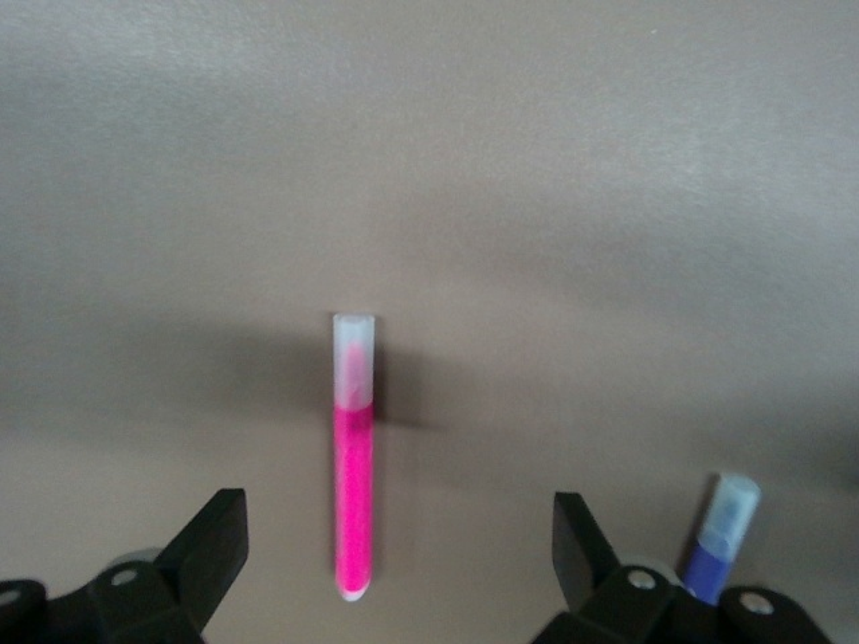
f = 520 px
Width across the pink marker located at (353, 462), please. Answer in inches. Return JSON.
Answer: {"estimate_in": 0.6}
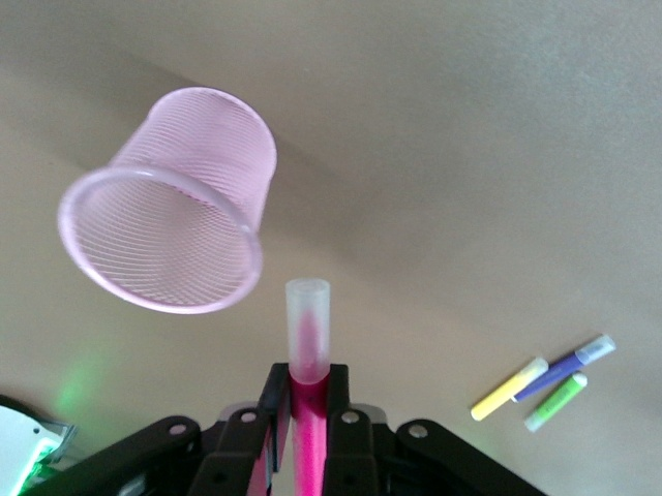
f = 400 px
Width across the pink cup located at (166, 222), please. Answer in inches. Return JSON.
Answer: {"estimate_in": 3.5}
